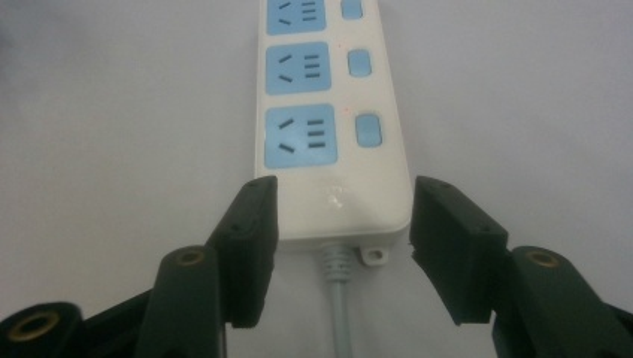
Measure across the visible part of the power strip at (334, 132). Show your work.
Real size ≈ 7.0 cm
Edge pixels: (257, 132), (400, 132)
Size in pixels = 400 - 257 = 143 px
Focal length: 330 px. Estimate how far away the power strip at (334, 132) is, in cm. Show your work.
Distance from the camera = focal length * real size / size in pixels = 330 * 7.0 / 143 = 16.2 cm
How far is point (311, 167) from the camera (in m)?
0.151
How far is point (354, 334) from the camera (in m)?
0.148
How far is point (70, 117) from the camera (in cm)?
20.6
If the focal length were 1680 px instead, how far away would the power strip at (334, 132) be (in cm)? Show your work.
Distance from the camera = focal length * real size / size in pixels = 1680 * 7.0 / 143 = 82.2 cm
